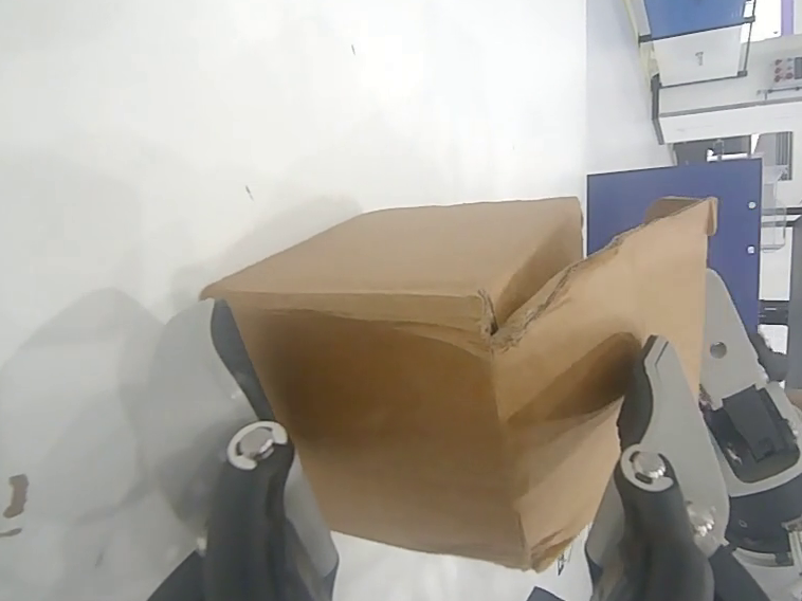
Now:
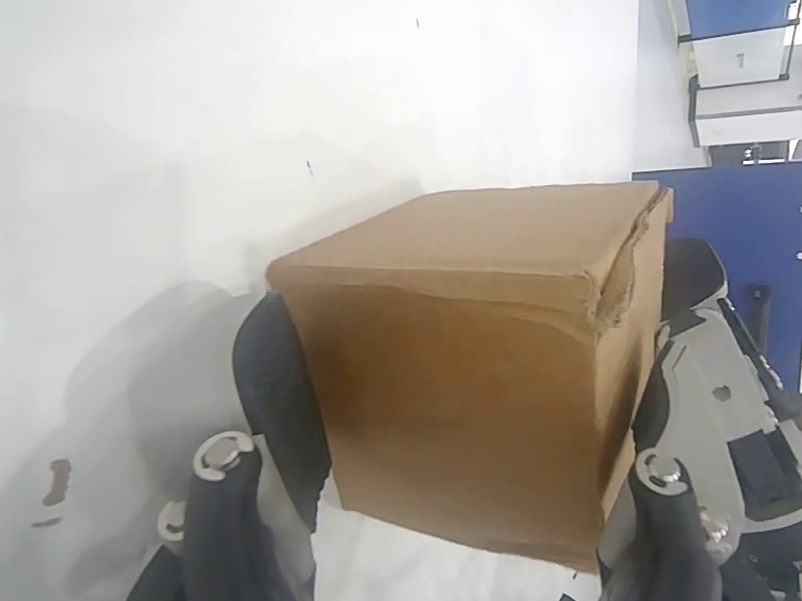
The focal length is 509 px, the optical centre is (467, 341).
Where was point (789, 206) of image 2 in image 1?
[738, 202]
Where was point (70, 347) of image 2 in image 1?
[18, 364]
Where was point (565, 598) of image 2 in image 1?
[538, 590]
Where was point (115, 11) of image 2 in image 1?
[50, 52]
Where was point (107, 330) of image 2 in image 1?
[53, 347]
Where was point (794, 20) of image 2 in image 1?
[749, 18]
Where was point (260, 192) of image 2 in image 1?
[200, 211]
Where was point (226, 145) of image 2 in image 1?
[164, 169]
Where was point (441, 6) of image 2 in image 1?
[378, 25]
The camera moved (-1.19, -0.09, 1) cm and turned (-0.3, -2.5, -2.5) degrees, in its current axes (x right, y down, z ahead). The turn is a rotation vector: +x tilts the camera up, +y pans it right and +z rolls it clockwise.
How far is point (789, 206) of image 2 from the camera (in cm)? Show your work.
Match in image 1: (738, 202)
Lens distortion: too large to triangulate
Depth ~ 53.1 cm
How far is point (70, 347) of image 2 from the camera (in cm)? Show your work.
Match in image 1: (18, 364)
Lens distortion: too large to triangulate
Depth ~ 8.8 cm
